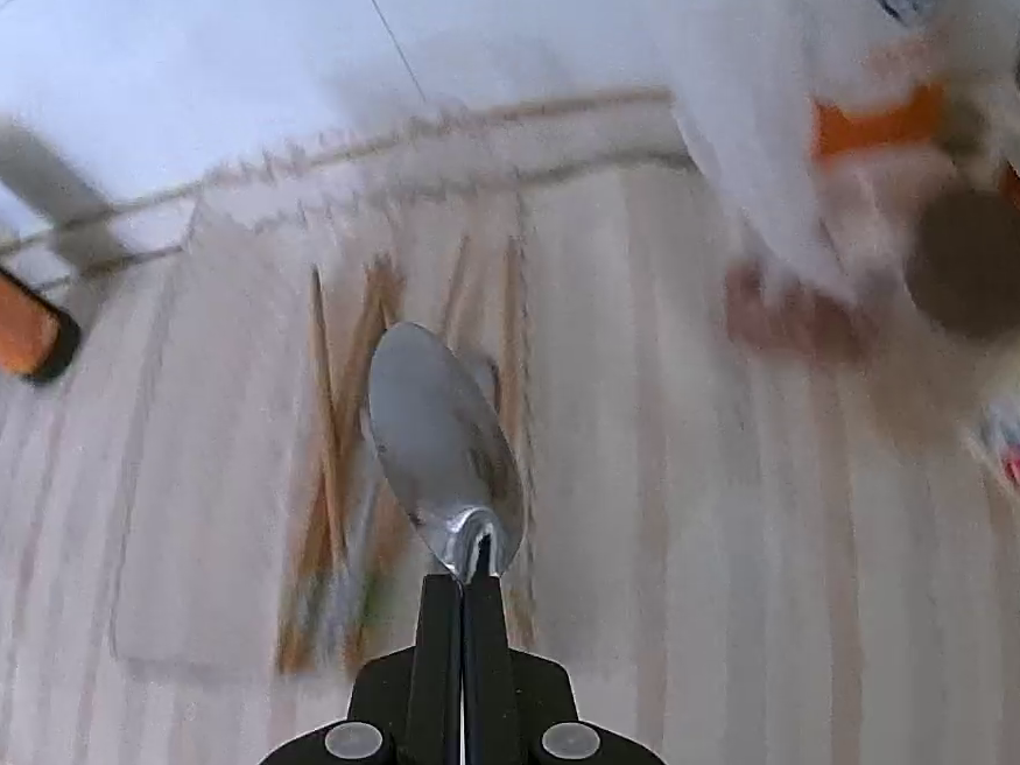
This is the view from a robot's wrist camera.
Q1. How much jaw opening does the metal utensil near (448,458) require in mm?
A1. ~25 mm

